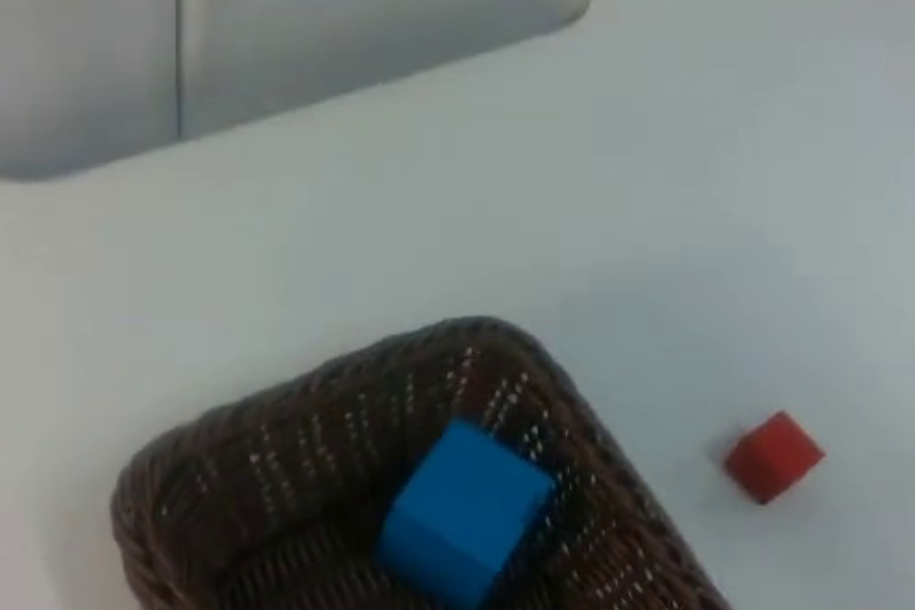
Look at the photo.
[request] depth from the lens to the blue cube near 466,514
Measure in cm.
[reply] 43.3 cm.
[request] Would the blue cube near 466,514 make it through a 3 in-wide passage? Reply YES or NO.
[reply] YES.
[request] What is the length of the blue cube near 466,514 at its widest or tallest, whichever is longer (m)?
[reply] 0.071 m.
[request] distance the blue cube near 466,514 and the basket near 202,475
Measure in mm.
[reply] 100 mm.
